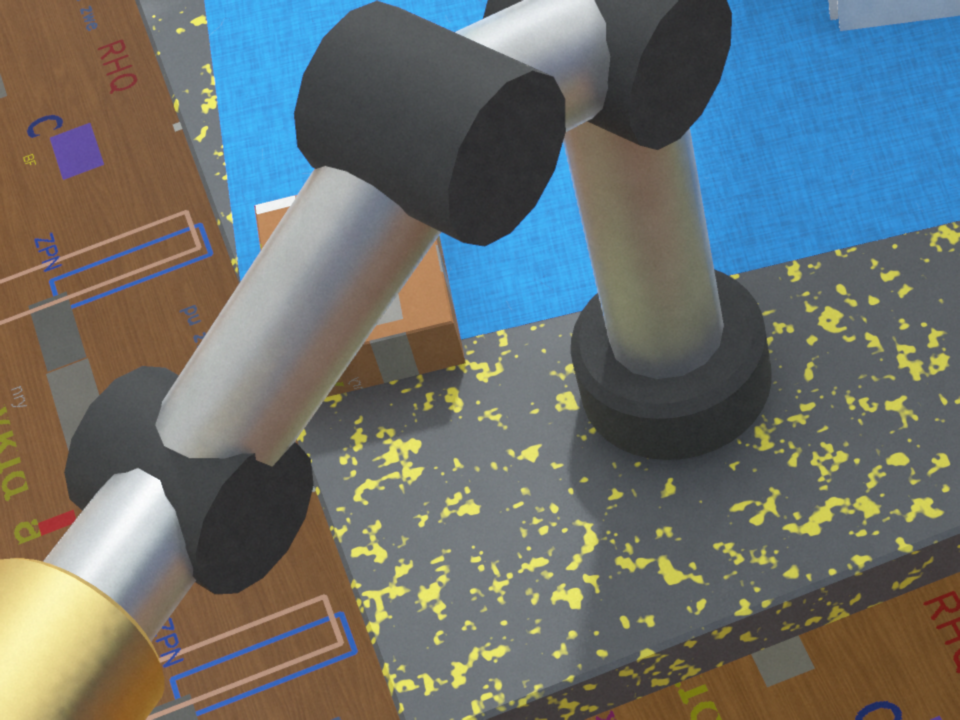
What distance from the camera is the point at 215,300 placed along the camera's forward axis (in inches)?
74.17

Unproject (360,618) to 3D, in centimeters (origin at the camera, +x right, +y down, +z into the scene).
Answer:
(-7.9, 17.1, 169.3)

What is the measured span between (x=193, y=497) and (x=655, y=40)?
20.9 cm

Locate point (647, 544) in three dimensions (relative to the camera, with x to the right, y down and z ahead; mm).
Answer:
(63, 69, 959)

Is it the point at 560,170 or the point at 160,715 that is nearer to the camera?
the point at 560,170

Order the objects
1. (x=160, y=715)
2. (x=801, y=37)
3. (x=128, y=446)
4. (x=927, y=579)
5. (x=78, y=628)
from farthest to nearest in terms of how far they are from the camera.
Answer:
(x=160, y=715) → (x=801, y=37) → (x=927, y=579) → (x=128, y=446) → (x=78, y=628)

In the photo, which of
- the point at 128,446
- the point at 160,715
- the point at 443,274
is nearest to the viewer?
the point at 128,446

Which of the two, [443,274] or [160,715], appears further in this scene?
[160,715]

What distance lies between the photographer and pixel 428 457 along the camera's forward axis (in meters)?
1.001

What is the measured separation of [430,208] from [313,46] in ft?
1.330

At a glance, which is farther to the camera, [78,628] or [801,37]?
[801,37]

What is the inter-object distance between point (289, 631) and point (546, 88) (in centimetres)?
97.3

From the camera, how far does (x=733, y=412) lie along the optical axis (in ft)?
3.161

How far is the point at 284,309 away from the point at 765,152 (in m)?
0.326

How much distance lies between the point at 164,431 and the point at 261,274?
0.228 ft

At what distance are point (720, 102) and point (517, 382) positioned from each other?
16.3 centimetres

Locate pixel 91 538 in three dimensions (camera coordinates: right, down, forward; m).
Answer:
(-0.125, 0.057, 0.822)

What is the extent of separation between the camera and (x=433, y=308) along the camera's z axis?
39.75 inches

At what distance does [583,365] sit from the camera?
38.24 inches

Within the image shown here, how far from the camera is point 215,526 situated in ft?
2.735

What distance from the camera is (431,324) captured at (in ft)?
3.297

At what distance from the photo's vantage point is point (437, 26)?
0.784 meters

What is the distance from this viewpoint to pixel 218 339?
82.3 cm
